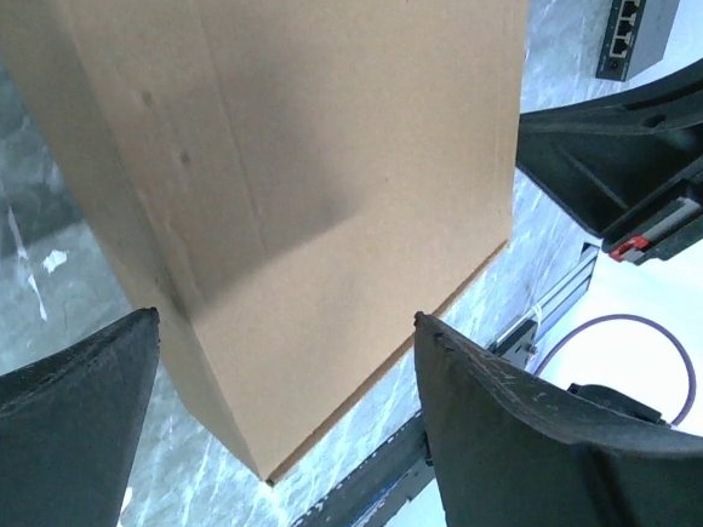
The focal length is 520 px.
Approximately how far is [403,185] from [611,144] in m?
0.123

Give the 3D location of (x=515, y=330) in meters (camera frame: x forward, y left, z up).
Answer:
(0.584, -0.176, -0.072)

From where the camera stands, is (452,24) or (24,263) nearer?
(24,263)

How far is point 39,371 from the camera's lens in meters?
0.091

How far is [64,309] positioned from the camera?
17.4 centimetres

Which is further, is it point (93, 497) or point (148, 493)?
point (148, 493)

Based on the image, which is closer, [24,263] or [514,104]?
[24,263]

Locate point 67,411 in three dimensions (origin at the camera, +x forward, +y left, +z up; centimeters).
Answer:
(8.8, 5.0, -2.6)

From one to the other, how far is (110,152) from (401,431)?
1.258 feet

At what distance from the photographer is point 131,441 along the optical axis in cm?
12.2

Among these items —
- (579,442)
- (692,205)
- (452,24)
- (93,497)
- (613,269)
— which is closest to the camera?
(579,442)

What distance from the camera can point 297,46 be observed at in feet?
0.437

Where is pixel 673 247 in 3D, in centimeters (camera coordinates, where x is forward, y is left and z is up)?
(25.4, -14.8, 0.7)

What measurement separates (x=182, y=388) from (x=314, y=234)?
0.090 meters

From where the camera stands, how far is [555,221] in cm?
54.6

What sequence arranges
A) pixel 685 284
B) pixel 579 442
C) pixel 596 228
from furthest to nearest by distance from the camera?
pixel 685 284
pixel 596 228
pixel 579 442

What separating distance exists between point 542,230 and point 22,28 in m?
0.494

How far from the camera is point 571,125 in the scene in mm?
258

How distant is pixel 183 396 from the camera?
21.9 cm

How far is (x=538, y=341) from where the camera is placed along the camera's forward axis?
657 millimetres

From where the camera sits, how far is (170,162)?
11.8 cm

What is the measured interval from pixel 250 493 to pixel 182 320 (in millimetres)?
204

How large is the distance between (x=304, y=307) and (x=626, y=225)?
17.5 centimetres
